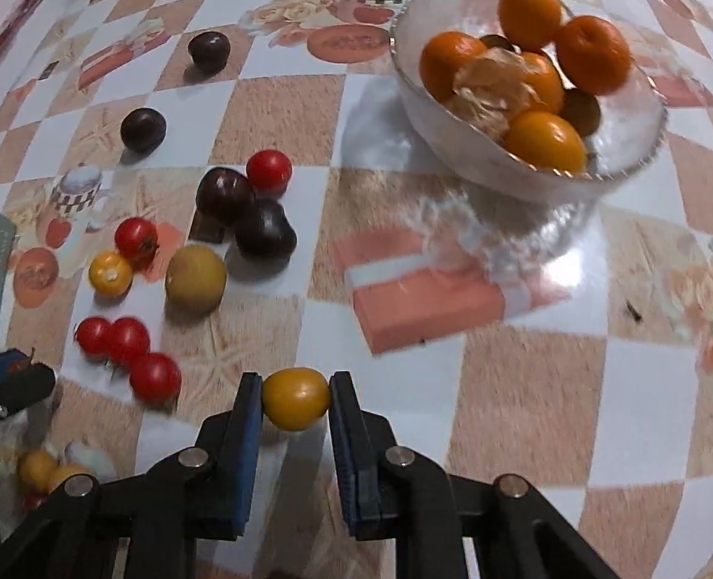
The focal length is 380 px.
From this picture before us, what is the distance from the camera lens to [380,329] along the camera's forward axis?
0.485ft

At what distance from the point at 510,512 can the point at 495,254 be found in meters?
0.112

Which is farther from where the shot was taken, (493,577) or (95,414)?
(95,414)

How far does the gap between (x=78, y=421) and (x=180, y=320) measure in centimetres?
8.3

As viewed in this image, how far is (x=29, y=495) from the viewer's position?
0.408 feet

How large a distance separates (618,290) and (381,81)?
0.510 ft

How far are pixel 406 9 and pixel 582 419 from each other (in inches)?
7.42

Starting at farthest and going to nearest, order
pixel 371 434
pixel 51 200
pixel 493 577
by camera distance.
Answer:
pixel 51 200, pixel 371 434, pixel 493 577

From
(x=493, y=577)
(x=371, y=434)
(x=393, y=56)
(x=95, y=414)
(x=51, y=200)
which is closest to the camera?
(x=493, y=577)

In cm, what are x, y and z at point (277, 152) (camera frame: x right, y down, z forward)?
(-3.3, -6.0, 15.7)

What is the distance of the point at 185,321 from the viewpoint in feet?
0.513

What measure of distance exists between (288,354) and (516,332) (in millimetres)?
92

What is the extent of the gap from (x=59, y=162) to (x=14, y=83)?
0.226 m

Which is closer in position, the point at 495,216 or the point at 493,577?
the point at 493,577

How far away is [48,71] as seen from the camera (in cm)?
23.8

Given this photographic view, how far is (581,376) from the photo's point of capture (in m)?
0.134

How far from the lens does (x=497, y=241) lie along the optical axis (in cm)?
15.3

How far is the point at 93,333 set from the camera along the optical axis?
144 millimetres

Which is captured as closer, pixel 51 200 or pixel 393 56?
pixel 393 56

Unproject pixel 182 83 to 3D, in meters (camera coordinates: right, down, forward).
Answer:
(-0.106, -0.134, 0.199)

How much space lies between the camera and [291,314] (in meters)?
0.153

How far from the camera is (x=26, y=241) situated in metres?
0.182

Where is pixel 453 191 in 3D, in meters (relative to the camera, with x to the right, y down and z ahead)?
(0.043, -0.042, 0.161)
